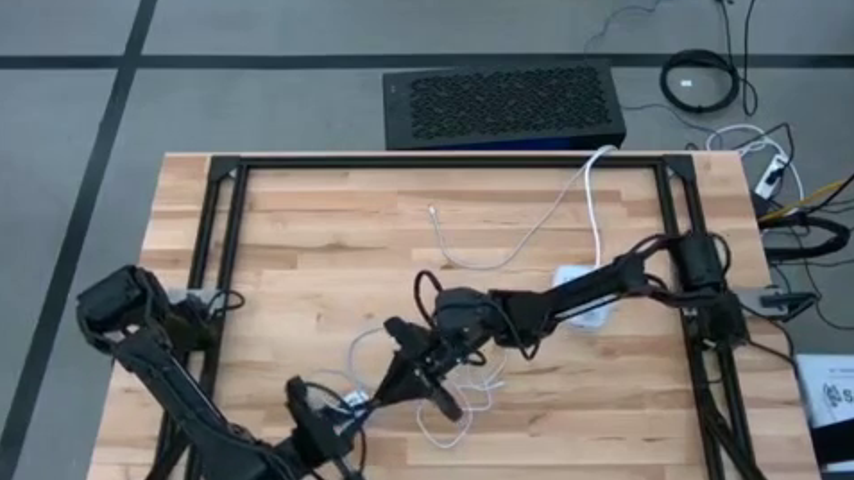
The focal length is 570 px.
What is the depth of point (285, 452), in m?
0.73
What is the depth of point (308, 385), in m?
0.77
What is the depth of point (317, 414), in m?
0.78
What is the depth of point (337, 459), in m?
0.76
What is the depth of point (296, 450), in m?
0.73
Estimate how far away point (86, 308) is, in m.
0.65
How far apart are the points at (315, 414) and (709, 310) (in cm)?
57.9
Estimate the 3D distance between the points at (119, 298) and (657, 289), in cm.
63.8
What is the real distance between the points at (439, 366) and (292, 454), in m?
0.23
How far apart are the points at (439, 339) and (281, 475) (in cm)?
27.7
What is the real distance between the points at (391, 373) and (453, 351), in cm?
10.3
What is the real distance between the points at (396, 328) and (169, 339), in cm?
35.6
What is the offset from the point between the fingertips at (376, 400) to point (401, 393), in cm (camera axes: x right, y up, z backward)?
3.8, 1.4, 1.3
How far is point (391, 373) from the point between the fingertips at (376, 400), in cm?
4.5
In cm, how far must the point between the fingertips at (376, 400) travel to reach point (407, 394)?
4.6
